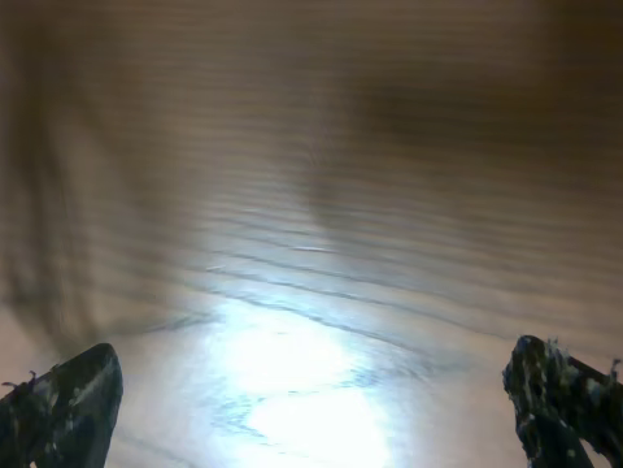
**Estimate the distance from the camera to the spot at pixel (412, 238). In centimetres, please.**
17.3

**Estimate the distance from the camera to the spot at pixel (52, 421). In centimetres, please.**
7.5

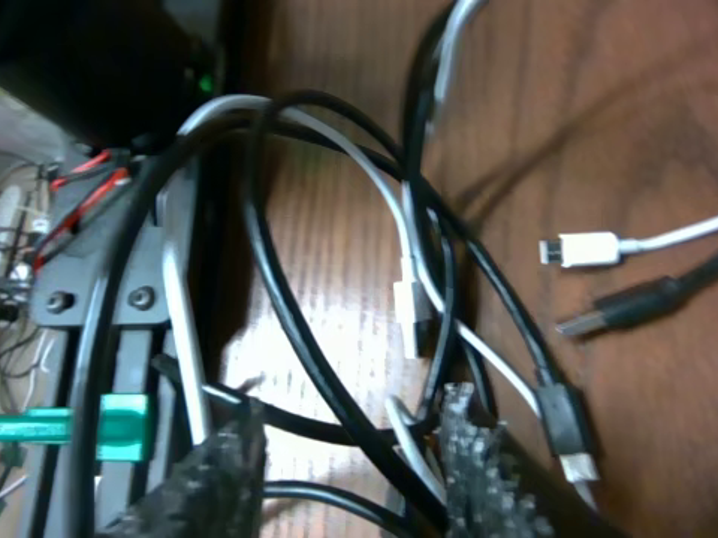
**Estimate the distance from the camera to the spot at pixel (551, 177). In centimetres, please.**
17.8

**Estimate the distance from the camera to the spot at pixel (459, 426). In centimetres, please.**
7.8

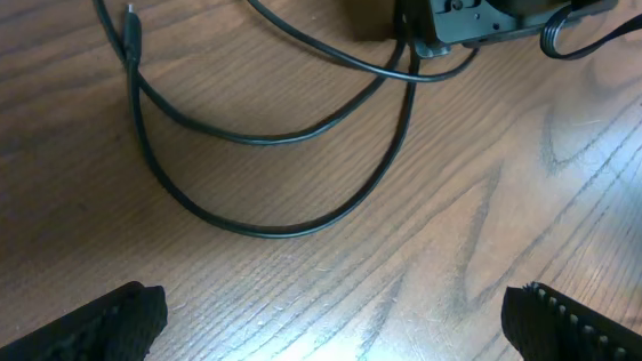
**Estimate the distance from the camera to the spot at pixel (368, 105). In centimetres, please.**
24.6

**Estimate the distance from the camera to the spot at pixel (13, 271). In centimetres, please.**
17.2

